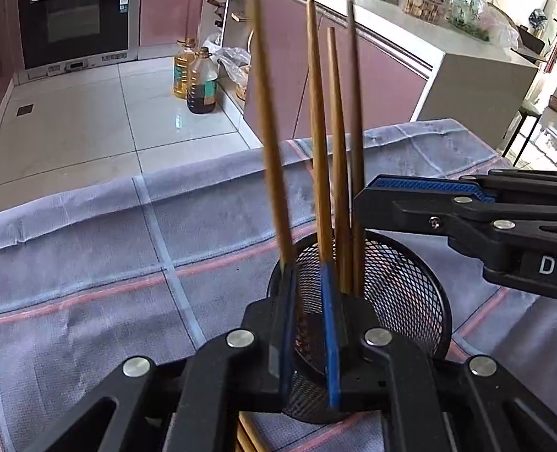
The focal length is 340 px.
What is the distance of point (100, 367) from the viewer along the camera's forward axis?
0.620 feet

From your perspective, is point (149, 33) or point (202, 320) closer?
point (202, 320)

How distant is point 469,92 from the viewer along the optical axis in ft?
2.182

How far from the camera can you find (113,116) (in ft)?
5.118

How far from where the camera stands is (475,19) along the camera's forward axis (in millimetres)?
782

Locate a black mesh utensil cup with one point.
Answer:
[394,298]

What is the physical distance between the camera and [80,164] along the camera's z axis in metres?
1.306

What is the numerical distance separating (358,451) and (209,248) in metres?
0.188

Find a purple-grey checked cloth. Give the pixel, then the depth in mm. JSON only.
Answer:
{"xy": [59, 286], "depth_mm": 214}

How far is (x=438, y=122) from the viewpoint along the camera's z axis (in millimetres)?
484

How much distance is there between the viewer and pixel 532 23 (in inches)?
160.68

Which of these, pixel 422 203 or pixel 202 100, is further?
pixel 202 100

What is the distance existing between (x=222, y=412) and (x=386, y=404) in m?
0.036

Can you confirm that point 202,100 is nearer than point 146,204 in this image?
No

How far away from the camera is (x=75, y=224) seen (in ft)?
0.806

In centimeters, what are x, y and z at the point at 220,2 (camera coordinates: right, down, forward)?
(-33.8, -118.3, 151.7)

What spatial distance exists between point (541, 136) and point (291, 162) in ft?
13.676

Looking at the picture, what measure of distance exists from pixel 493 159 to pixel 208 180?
0.426 metres

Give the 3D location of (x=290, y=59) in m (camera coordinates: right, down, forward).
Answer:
(0.034, -0.553, 1.036)

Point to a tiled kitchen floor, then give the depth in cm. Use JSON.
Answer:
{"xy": [86, 127], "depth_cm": 146.9}
